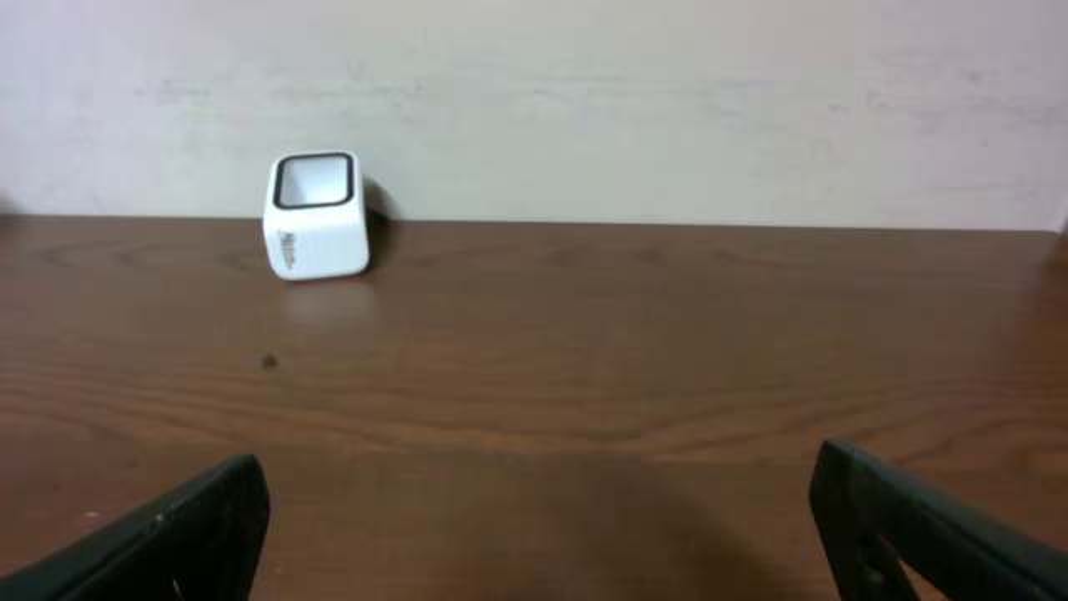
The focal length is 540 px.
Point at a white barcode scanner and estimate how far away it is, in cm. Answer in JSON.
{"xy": [312, 209], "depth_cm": 47.1}
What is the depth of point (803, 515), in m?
0.280
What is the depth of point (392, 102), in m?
0.543
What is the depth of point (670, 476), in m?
0.302
